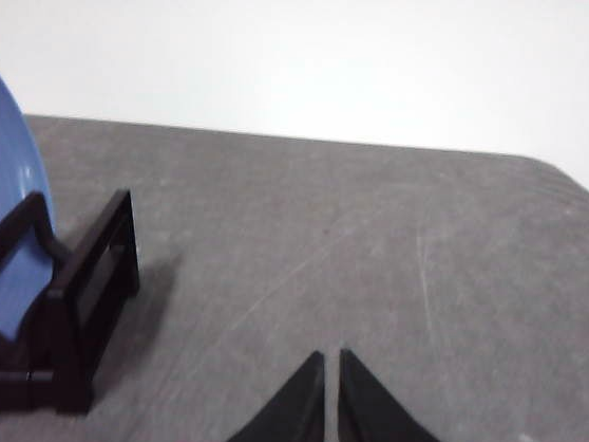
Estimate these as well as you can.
Input: What's the distance between the gripper's fingertips and the blue plate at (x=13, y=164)? Reply in plain English.
Output: Looks like 30.4 centimeters.
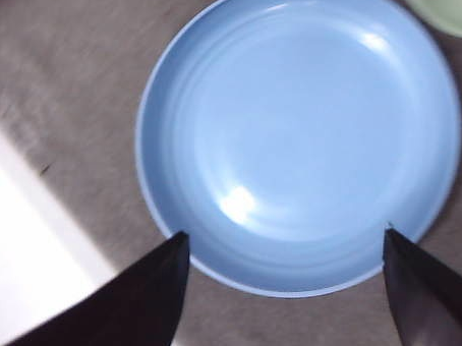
Input: What's the distance between the gripper's fingertips and the blue plate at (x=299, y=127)? Reply in plain English.
Output: Looks like 18.6 centimeters.
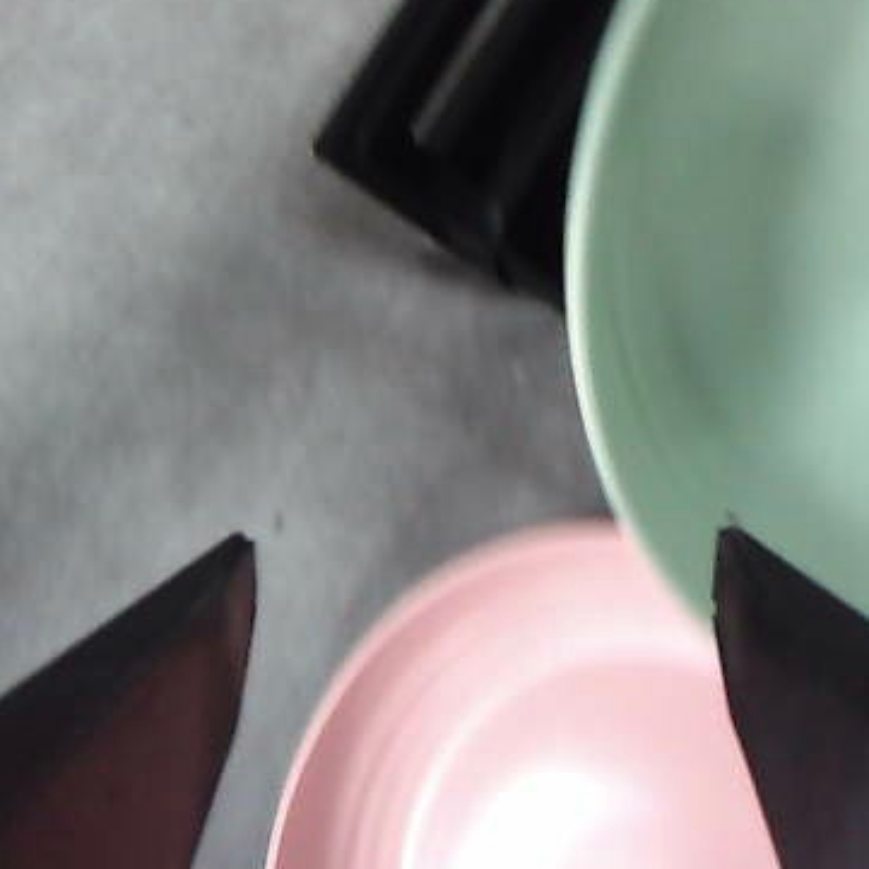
Input: What's the distance between the gripper's fingertips and the pink plate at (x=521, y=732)? Reply in plain English.
Output: Looks like 22.4 centimeters.
